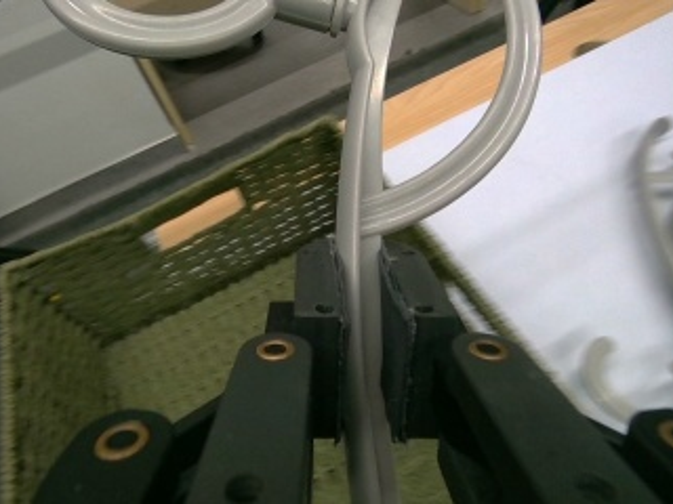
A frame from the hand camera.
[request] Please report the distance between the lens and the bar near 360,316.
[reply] The camera is 0.094 m from the bar near 360,316.
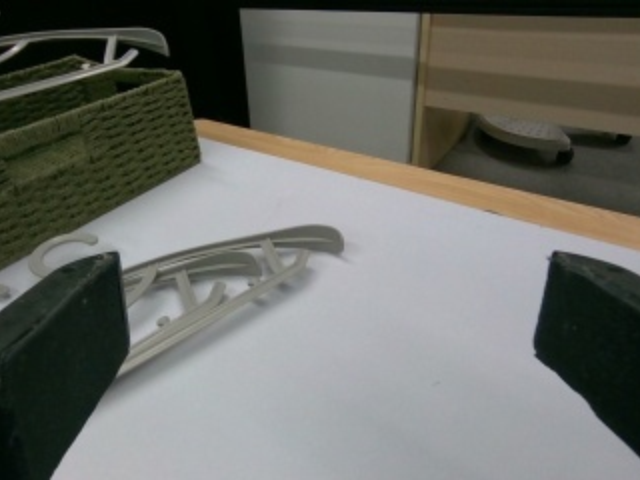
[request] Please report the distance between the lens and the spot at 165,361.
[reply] The camera is 0.309 m from the spot at 165,361.
